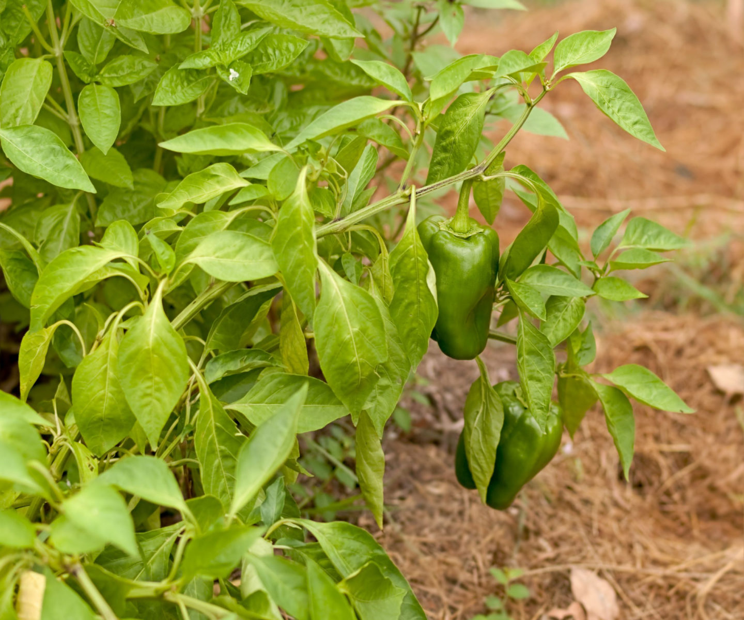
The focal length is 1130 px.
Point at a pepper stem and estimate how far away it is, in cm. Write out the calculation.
Position in the image: (463, 209)
Edges: (459, 232), (468, 179)
Apparent size = √((468 − 459)² + (232 − 179)²) = 54 px
True size ≈ 4.1 cm
Distance = focal length × true size ÷ apparent size = 1130 × 4.1 ÷ 54 = 85.8 cm
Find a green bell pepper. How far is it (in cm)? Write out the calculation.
Position in the image: (461, 278)
Edges: (463, 184), (466, 359)
Apparent size = √((466 − 463)² + (359 − 184)²) = 175 px
True size ≈ 13.1 cm
Distance = focal length × true size ÷ apparent size = 1130 × 13.1 ÷ 175 = 84.6 cm
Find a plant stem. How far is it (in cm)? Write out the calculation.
Position in the image: (428, 188)
Edges: (316, 235), (546, 90)
Apparent size = √((546 − 316)² + (235 − 90)²) = 272 px
True size ≈ 18.8 cm
Distance = focal length × true size ÷ apparent size = 1130 × 18.8 ÷ 272 = 78.1 cm
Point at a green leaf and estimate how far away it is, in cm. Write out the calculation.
Position in the image: (412, 291)
Edges: (412, 200), (415, 367)
Apparent size = √((415 − 412)² + (367 − 200)²) = 167 px
True size ≈ 11.4 cm
Distance = focal length × true size ÷ apparent size = 1130 × 11.4 ÷ 167 = 77.1 cm
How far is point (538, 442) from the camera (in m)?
0.94
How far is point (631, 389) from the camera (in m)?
0.90
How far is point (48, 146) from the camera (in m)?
0.77
